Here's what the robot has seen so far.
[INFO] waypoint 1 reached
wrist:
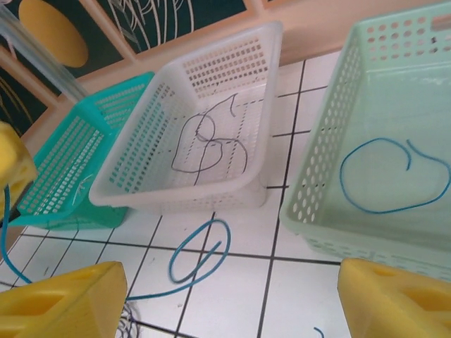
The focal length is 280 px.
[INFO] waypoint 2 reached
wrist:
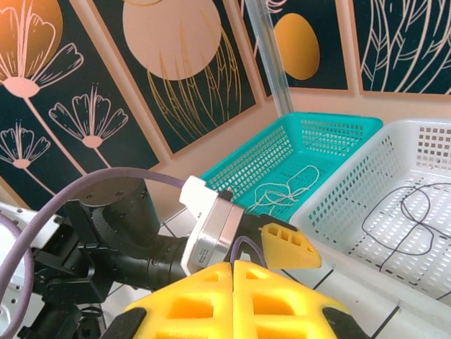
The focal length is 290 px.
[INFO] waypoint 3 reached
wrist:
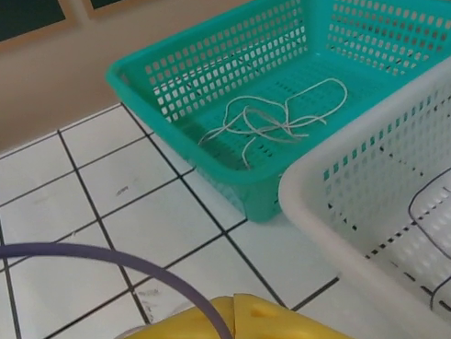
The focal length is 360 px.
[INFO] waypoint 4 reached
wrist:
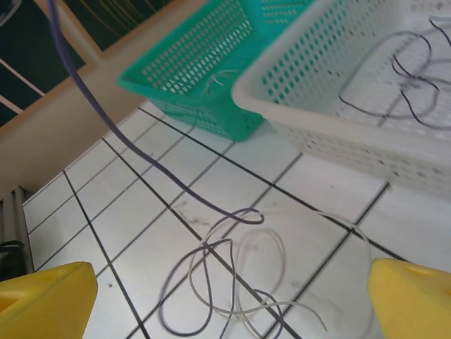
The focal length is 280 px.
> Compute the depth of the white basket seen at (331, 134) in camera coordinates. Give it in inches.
7.8
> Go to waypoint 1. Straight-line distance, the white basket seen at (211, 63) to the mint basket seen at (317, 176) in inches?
13.5
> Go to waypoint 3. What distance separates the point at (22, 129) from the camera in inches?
22.6
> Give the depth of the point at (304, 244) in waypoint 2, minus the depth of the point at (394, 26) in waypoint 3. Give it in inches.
-7.3
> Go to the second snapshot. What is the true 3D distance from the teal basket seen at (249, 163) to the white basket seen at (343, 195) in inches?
10.5
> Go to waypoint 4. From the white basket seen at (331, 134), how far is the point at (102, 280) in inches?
12.1
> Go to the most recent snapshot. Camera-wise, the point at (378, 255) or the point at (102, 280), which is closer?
point at (378, 255)
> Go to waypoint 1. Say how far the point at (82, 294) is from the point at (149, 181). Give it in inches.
16.2
